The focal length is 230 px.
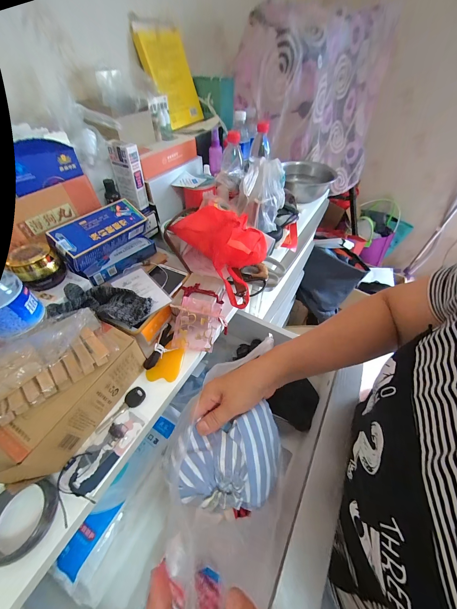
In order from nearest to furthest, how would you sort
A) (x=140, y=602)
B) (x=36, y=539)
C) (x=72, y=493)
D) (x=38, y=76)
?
(x=36, y=539), (x=72, y=493), (x=140, y=602), (x=38, y=76)

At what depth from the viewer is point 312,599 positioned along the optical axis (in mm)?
241

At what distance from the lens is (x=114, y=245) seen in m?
0.419

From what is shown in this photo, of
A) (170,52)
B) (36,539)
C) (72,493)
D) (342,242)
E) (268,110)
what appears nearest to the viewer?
(36,539)

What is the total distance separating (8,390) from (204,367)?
1.090ft

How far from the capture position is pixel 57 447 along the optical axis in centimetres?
25.9

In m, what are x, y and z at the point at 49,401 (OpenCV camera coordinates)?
(-0.206, 0.111, 0.262)

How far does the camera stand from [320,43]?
57.9 centimetres

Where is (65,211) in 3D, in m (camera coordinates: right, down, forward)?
(-0.281, -0.161, 0.394)

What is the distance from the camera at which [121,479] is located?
1.153ft

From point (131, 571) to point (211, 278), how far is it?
462mm

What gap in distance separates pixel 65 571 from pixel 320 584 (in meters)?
0.312

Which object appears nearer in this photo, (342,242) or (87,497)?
(87,497)

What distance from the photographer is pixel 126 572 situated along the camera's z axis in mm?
332

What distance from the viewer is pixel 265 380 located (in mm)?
291

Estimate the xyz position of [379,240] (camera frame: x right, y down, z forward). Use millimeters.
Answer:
(964, -411, 1455)

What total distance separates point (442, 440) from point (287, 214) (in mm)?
563

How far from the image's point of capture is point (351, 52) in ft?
2.295

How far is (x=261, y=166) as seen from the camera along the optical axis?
49.0cm

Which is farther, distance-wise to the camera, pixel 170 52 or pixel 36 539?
pixel 170 52

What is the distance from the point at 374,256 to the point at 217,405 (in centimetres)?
169.1

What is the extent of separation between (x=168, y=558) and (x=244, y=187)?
52.1 cm
